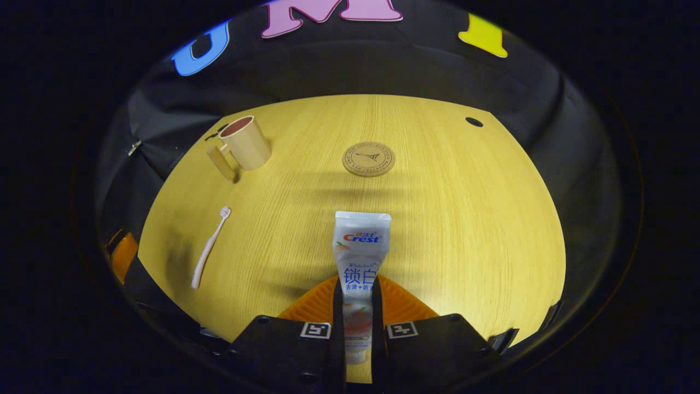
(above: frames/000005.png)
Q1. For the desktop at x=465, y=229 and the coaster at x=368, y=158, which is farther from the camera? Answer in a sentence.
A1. Depth comparison of the desktop at x=465, y=229 and the coaster at x=368, y=158: the farther is the coaster.

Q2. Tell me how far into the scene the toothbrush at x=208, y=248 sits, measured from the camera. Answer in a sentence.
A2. The photo places the toothbrush at x=208, y=248 at a depth of 21.7 cm.

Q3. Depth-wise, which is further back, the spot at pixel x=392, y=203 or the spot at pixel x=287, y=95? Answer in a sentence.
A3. Of the spot at pixel x=392, y=203 and the spot at pixel x=287, y=95, the more distant from the viewpoint is the spot at pixel x=287, y=95.

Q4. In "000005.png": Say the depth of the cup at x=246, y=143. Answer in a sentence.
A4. The camera sees the cup at x=246, y=143 at a depth of 26.9 cm.

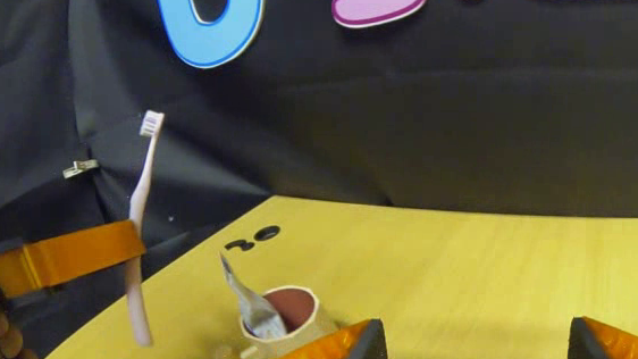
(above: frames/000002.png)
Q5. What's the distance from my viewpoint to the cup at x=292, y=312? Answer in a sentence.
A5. The cup at x=292, y=312 appears at a camera distance of 33.2 cm.

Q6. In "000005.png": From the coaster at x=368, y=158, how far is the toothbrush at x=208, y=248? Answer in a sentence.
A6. Measured in 3D, the distance from the coaster at x=368, y=158 to the toothbrush at x=208, y=248 is 33.8 cm.

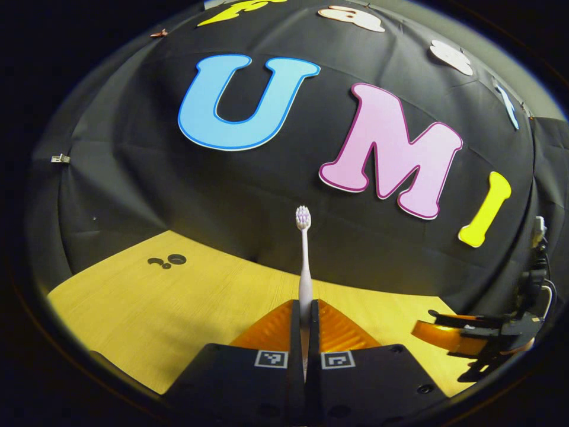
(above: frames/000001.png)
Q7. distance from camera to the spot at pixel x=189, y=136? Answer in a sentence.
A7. The distance between the camera and the spot at pixel x=189, y=136 comes out to 39.1 cm.

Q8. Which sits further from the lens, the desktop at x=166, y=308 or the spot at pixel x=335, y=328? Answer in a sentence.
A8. From the camera's viewpoint, the farther of the spot at pixel x=335, y=328 and the desktop at x=166, y=308 is the desktop at x=166, y=308.

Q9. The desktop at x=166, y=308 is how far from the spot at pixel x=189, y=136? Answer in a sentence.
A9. A straight line from the spot at pixel x=189, y=136 to the desktop at x=166, y=308 would be 43.4 cm long.

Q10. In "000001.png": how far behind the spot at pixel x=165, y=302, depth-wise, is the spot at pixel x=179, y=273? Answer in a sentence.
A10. The extra depth of the spot at pixel x=179, y=273 over the spot at pixel x=165, y=302 is 11.0 cm.

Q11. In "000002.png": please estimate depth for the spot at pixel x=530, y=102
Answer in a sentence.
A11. Relative to the camera, the spot at pixel x=530, y=102 sits at a depth of 33.3 cm.

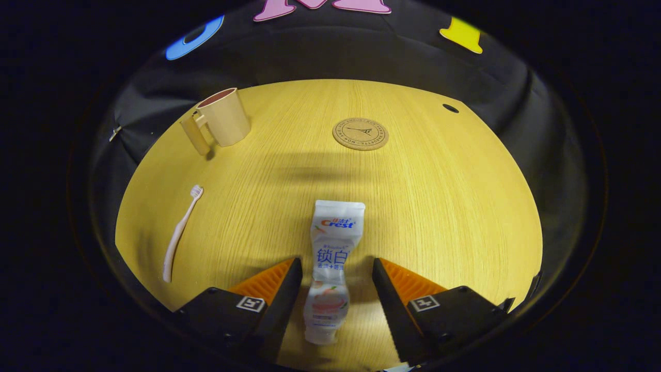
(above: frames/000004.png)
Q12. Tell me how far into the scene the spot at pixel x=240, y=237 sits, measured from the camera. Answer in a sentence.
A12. Relative to the camera, the spot at pixel x=240, y=237 sits at a depth of 16.3 cm.

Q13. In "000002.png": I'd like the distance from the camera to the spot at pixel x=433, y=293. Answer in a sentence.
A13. The spot at pixel x=433, y=293 lies at roughly 38.6 cm from the camera.

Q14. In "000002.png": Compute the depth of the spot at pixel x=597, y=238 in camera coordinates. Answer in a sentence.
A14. Seen from the camera, the spot at pixel x=597, y=238 lies at a depth of 34.6 cm.

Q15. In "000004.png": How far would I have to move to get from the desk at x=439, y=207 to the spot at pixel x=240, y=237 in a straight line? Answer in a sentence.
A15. The straight-line distance between the desk at x=439, y=207 and the spot at pixel x=240, y=237 is 24.4 cm.

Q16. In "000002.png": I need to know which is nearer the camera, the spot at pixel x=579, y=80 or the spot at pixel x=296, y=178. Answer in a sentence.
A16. Between the spot at pixel x=296, y=178 and the spot at pixel x=579, y=80, the nearer to the camera turns out to be the spot at pixel x=579, y=80.

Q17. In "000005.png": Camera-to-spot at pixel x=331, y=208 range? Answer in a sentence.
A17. Seen from the camera, the spot at pixel x=331, y=208 lies at a depth of 25.4 cm.

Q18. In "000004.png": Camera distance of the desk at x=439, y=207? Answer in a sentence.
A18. Seen from the camera, the desk at x=439, y=207 lies at a depth of 17.9 cm.

